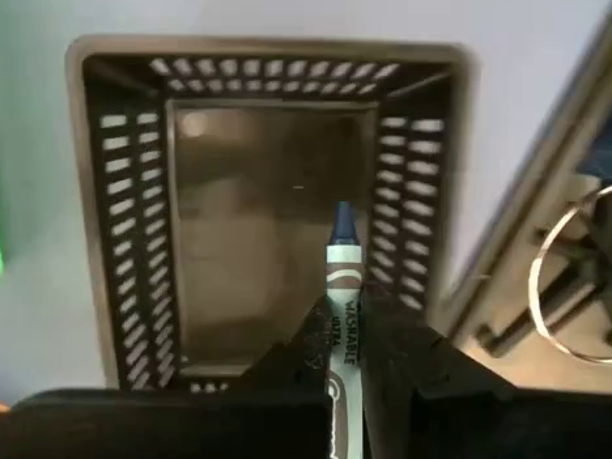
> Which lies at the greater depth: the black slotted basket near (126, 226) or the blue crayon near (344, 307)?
The black slotted basket.
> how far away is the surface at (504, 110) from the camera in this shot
Approx. 18.6 cm.
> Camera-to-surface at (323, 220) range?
Approx. 18.8 cm.
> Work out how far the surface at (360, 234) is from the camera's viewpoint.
Approx. 19.1 cm.
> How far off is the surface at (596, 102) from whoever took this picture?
Approx. 18.4 cm.
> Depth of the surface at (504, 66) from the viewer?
Approx. 18.0 cm.
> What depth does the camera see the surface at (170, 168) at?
Approx. 17.4 cm.
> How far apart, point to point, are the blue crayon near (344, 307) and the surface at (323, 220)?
Approx. 9.8 cm.
